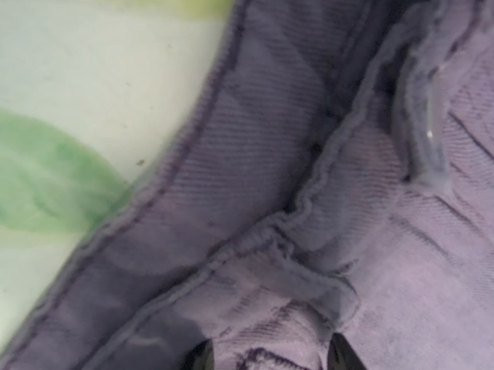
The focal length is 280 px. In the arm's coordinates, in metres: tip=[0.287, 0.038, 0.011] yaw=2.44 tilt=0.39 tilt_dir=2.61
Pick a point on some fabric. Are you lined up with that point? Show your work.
Fabric: at (488, 277)
Going straight down, the gripper lands at: (264, 333)
Offset right in the picture ≈ 0.101 m
Offset up in the picture ≈ -0.001 m
Picture right, in the arm's axes = (cos(yaw), sin(yaw)) = (cos(2.44), sin(2.44)) = (-0.764, 0.645)
Picture up, in the arm's axes = (-sin(yaw), cos(yaw)) = (-0.645, -0.764)
Move = offset right × picture right + offset up × picture up = 0.101 × (-0.764, 0.645) + (-0.001) × (-0.645, -0.764) = (-0.077, 0.066) m
Target = tip + move = (0.287, 0.038) + (-0.077, 0.066) = (0.210, 0.104) m
Length of the move = √((-0.077)² + 0.066²) = 0.101 m
Lined up (within 0.02 m)? 0.101 ≥ 0.02, so no
